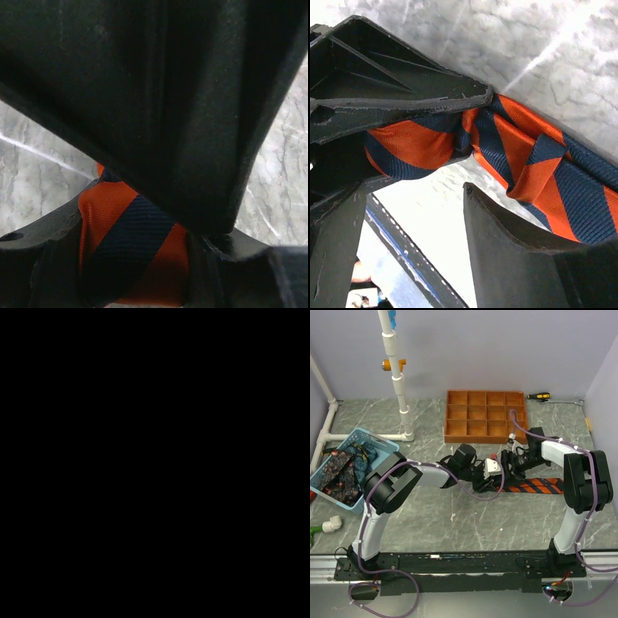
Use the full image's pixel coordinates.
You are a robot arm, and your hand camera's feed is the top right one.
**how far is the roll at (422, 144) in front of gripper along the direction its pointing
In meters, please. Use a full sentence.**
The along-axis distance from the fingertips to the roll at (422, 144) works out to 0.010 meters.

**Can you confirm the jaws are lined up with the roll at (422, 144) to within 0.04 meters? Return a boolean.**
True

